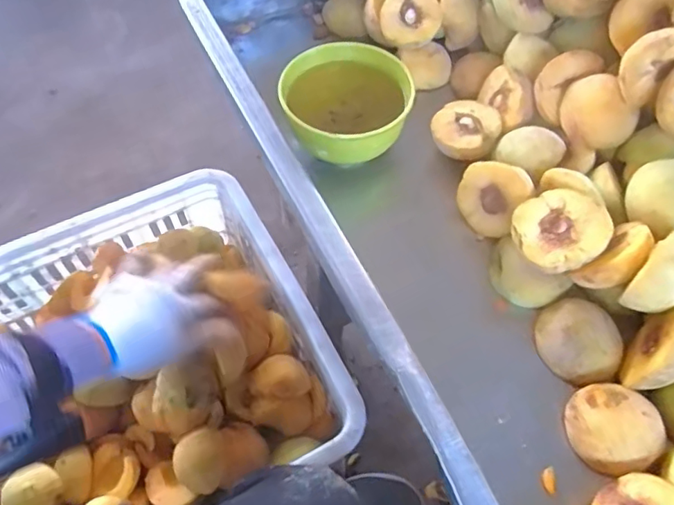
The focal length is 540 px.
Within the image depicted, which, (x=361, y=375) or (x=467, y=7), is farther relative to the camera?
(x=361, y=375)

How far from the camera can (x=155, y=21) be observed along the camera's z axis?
1231 millimetres

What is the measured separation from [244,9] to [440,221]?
297mm

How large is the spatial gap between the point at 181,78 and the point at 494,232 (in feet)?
2.689

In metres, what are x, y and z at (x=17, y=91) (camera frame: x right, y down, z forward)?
(-0.623, -0.314, 1.032)

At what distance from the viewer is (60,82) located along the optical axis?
1045 mm

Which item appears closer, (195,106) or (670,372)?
(670,372)

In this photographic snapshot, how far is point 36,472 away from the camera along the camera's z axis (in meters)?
0.497

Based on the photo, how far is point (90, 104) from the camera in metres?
1.021

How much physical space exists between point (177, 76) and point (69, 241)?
1.892 ft

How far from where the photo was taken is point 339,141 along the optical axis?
41.7 cm

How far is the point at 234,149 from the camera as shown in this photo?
0.924m

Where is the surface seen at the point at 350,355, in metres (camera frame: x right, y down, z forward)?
(0.018, 0.144, 0.748)

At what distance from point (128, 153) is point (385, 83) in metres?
0.627

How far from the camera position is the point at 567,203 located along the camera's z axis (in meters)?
0.381

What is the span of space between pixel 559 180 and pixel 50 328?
1.344 ft

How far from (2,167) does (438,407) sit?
91.9 cm

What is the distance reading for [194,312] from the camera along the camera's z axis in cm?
50.1

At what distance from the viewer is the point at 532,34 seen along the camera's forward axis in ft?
1.542

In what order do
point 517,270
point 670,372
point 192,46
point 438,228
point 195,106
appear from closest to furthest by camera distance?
point 670,372 → point 517,270 → point 438,228 → point 195,106 → point 192,46

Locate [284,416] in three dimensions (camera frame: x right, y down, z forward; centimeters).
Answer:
(-5.2, 16.1, 52.7)

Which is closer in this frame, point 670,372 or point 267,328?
point 670,372

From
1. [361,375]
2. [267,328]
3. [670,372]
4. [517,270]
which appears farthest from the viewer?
[361,375]
